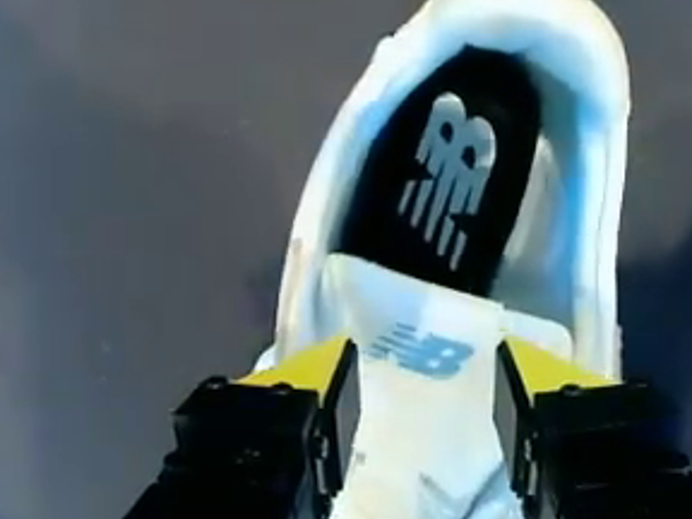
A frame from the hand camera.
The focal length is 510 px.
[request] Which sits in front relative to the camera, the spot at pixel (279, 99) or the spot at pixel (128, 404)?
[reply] The spot at pixel (279, 99).
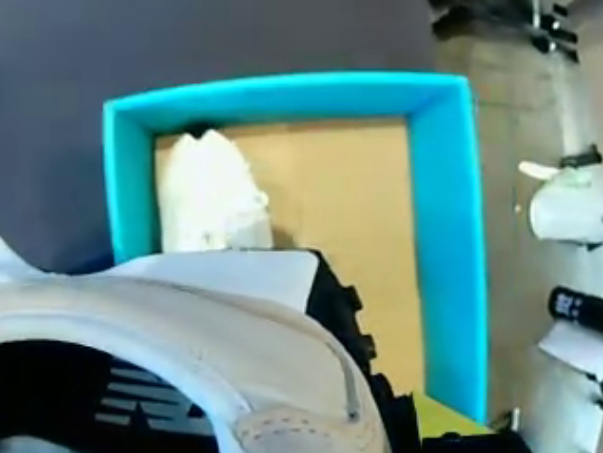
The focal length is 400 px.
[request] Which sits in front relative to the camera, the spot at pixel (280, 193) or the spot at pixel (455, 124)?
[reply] The spot at pixel (455, 124).
